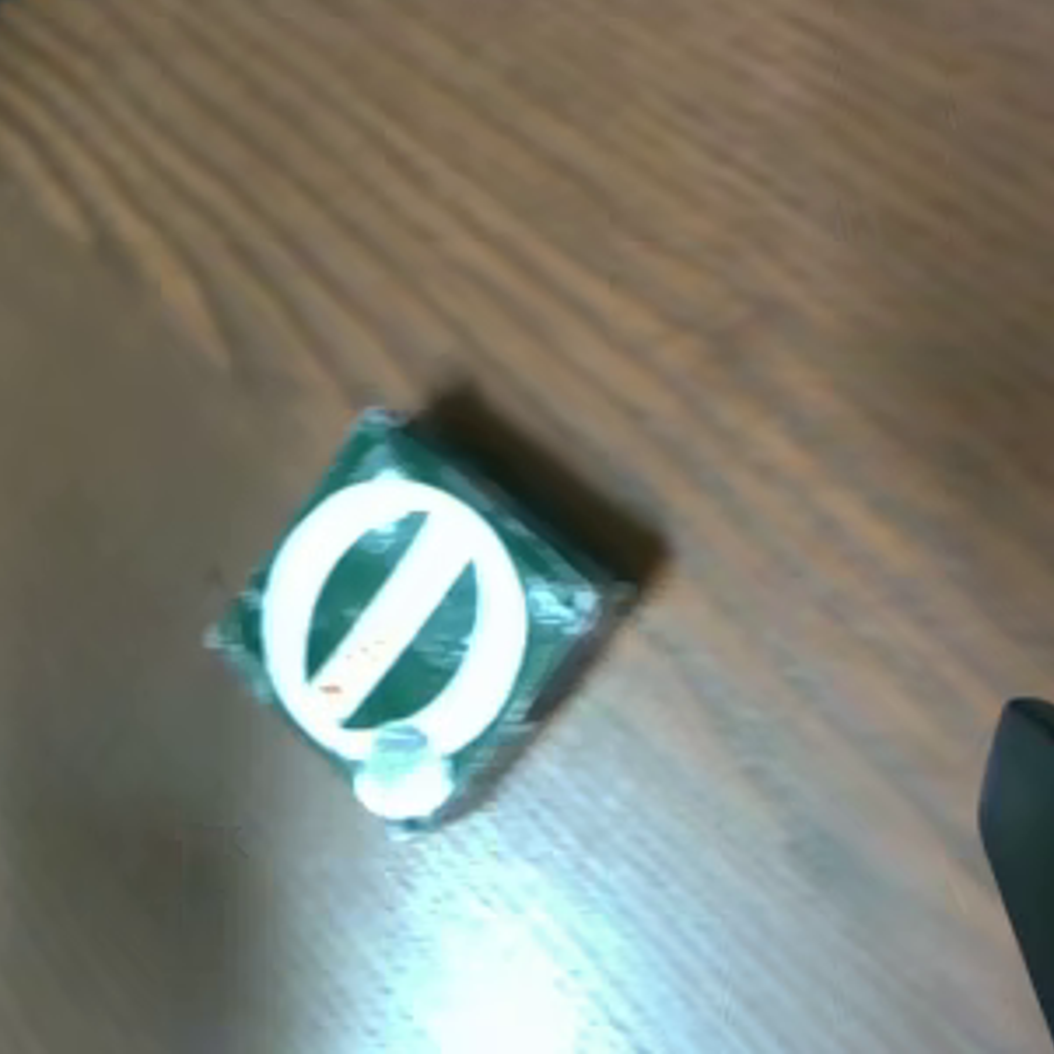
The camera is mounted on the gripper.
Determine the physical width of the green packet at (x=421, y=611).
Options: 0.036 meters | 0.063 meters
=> 0.063 meters
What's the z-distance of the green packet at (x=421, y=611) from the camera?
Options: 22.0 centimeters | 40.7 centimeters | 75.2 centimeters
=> 22.0 centimeters
